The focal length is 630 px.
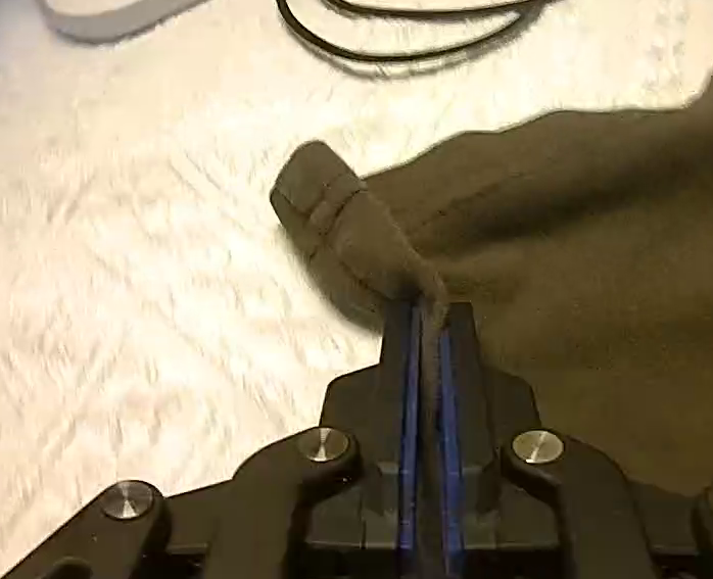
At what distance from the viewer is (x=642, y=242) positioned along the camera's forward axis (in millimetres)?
118

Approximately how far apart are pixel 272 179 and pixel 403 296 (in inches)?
2.10

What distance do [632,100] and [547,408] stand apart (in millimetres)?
97

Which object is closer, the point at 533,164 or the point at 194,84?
the point at 533,164

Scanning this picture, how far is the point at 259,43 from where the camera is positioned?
0.584 ft

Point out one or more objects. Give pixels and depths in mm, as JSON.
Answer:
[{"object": "sleeve", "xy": [347, 219], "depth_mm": 127}, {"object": "white textured table cover", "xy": [77, 203], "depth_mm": 153}]

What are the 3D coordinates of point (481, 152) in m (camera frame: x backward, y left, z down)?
(-0.128, -0.027, -0.029)

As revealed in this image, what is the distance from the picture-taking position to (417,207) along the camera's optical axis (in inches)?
4.98

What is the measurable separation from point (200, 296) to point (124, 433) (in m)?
0.036

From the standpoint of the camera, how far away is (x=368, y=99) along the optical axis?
6.45 inches

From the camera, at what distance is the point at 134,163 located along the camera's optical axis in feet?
0.519

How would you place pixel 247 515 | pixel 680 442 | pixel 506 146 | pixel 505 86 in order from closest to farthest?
1. pixel 247 515
2. pixel 680 442
3. pixel 506 146
4. pixel 505 86

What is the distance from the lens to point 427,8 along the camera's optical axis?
0.593ft

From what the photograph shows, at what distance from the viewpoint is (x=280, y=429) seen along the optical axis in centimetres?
12.4

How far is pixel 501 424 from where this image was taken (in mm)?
86

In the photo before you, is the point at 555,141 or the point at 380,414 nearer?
the point at 380,414

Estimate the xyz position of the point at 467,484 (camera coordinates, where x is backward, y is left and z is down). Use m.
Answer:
(-0.075, -0.013, 0.025)

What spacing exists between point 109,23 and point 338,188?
0.369 ft
